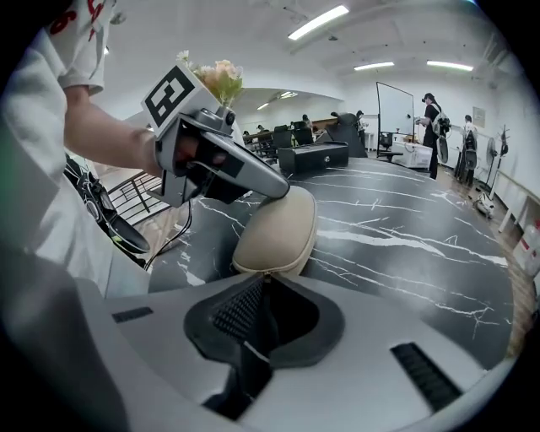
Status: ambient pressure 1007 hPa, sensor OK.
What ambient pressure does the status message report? 1007 hPa
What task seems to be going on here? Someone seems to be using two hand-held grippers to handle a beige case on a table.
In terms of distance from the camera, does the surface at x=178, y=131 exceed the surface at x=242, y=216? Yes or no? no
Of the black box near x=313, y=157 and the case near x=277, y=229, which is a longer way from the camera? the black box
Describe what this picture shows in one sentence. A fisheye view from a gripper shows a person in a white shirt using a second hand-held gripper at a beige rounded case on a dark marble-patterned table, with people and office equipment in the background.
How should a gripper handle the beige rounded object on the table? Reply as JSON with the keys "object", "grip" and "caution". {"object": "beige rounded object", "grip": "close gently around its sides", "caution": "avoid squeezing hard enough to dent it"}
